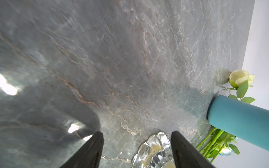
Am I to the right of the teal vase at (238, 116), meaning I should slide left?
No.
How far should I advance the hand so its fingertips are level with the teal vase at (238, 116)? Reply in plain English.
I'd say 0.122 m.
